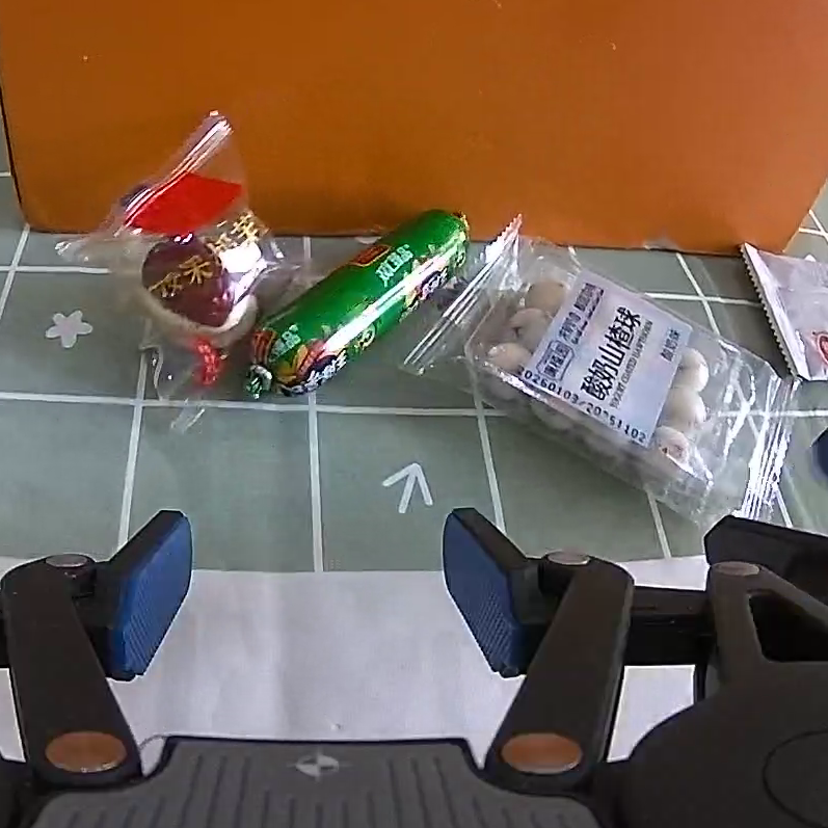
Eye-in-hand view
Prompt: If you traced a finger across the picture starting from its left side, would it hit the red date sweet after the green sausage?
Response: no

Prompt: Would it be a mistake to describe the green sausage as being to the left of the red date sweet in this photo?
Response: yes

